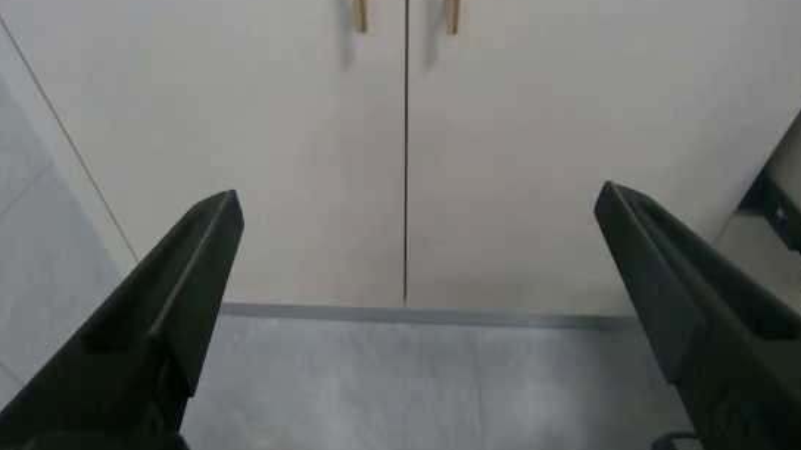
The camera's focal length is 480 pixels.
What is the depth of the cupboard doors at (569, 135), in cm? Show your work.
Actual size ≈ 41.6 cm
Edge pixels: (410, 135), (782, 135)
Size in the image = 782 − 410 = 372 px
Depth = focal length × actual size / size in the image = 480 × 41.6 / 372 = 53.7 cm
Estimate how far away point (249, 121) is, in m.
0.559
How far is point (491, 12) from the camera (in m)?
0.460
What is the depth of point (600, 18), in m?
0.458
